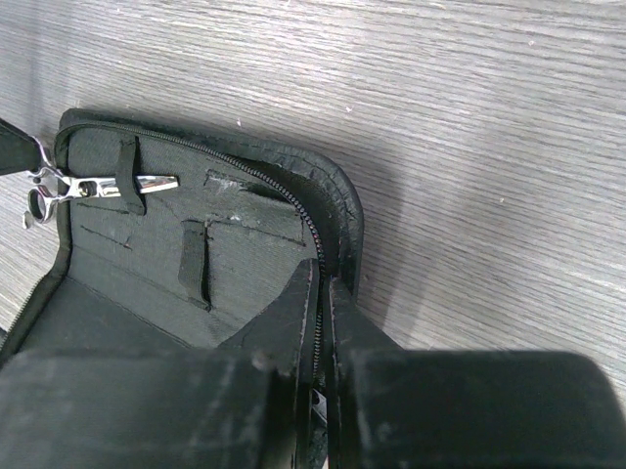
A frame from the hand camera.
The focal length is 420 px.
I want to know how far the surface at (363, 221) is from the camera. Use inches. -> Roughly 6.3 inches from the viewpoint.
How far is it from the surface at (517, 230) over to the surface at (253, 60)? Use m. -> ~0.133 metres
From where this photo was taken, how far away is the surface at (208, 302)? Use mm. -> Its depth is about 206 millimetres.
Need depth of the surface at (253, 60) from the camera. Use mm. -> The camera is 191 millimetres from the surface at (253, 60).
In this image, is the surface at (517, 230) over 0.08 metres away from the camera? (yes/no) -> yes
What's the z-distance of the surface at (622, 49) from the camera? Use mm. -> The depth is 125 millimetres.
